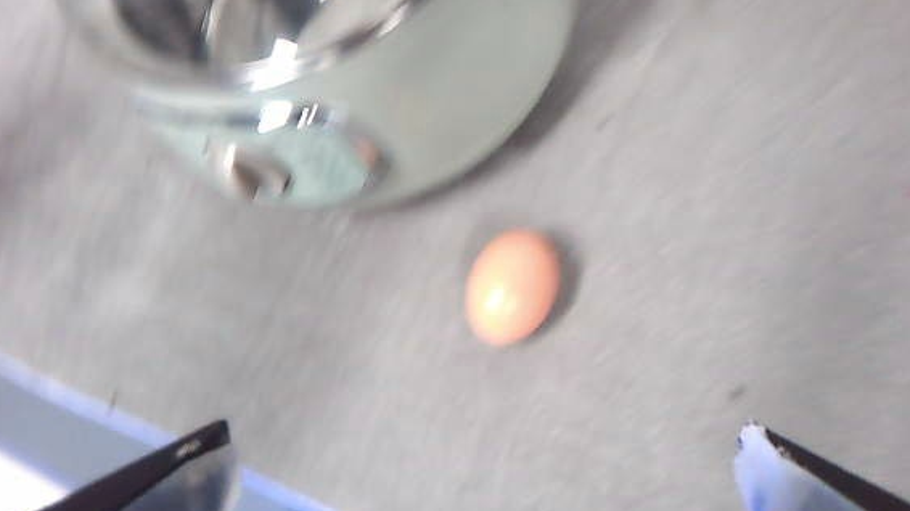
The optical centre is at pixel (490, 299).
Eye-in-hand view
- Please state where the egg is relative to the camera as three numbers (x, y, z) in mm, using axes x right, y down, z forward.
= [12, -12, 350]
